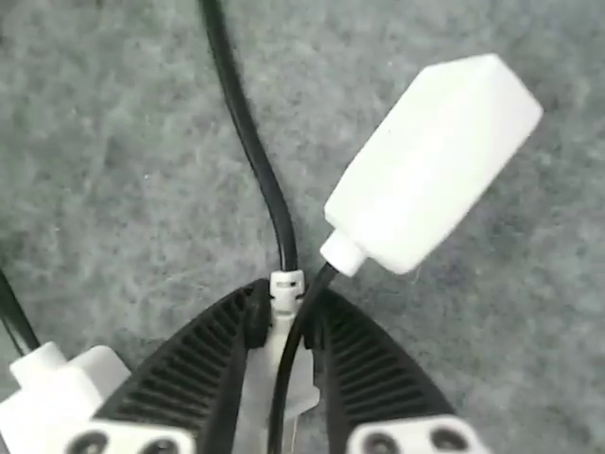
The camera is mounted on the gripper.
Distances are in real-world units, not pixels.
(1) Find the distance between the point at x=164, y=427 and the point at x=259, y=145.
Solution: about 7.3 centimeters
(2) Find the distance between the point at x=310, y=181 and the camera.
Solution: about 12.1 centimeters
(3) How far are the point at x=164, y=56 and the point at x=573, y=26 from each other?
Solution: about 11.4 centimeters
